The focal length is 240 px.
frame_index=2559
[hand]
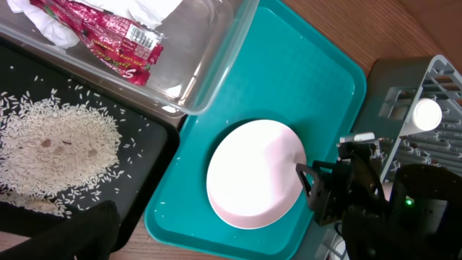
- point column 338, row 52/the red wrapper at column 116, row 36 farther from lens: Point column 338, row 52.
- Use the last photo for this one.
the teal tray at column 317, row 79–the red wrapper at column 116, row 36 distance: 13in.
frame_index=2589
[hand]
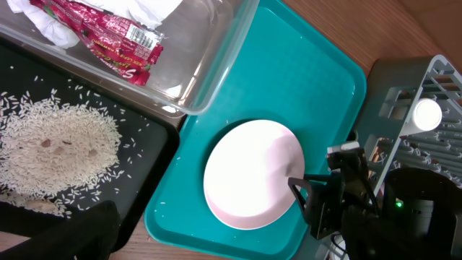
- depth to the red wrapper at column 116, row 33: 10in.
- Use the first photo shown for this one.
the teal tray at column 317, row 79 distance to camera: 17in.
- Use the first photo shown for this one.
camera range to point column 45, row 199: 12in.
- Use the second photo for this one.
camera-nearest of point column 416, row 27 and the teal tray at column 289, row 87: The teal tray at column 289, row 87.
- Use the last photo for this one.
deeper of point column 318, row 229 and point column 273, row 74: Point column 273, row 74.
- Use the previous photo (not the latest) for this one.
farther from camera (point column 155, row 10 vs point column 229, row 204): Point column 229, row 204.
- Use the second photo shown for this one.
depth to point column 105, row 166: 12in.
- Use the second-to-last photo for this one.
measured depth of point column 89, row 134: 12in.
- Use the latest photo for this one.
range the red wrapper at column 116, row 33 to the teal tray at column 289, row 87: 11in.
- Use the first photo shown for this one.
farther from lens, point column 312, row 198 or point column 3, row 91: Point column 312, row 198.
